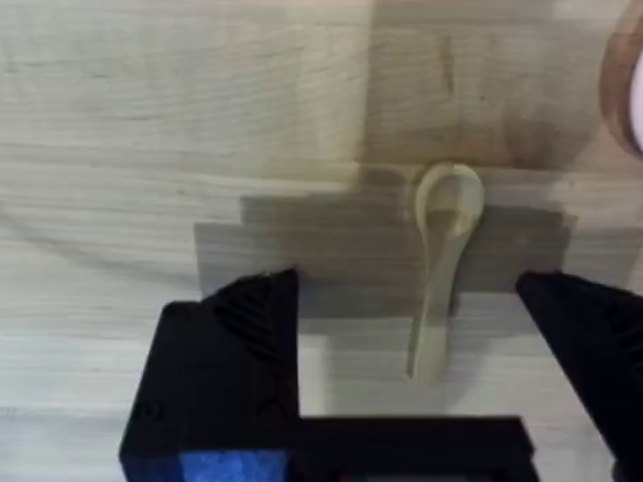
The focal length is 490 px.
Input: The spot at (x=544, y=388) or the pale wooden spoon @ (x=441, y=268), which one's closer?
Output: the pale wooden spoon @ (x=441, y=268)
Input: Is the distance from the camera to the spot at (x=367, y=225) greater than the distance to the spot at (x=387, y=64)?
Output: yes
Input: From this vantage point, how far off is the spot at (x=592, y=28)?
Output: approximately 16.4 cm
